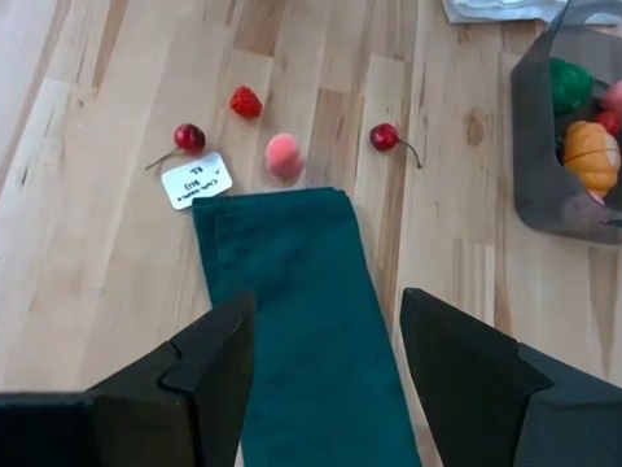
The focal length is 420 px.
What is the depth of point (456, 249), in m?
0.361
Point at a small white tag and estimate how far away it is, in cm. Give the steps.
Position in the image: (198, 179)
Opposite edges: (168, 193), (226, 168)
Apparent size = √((226 - 168)² + (193 - 168)²) = 63 px
Physical size ≈ 5.0 cm
Distance from the camera = focal length · physical size / apparent size = 420 · 5.0 / 63 = 33.3 cm
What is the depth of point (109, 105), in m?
0.341
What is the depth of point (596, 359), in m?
0.357
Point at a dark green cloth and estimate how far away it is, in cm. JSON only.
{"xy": [279, 241], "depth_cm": 32.5}
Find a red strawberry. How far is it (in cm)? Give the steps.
Position in the image: (245, 103)
Opposite edges: (234, 92), (258, 116)
Apparent size = √((258 - 234)² + (116 - 92)²) = 34 px
Physical size ≈ 2.7 cm
Distance from the camera = focal length · physical size / apparent size = 420 · 2.7 / 34 = 33.4 cm
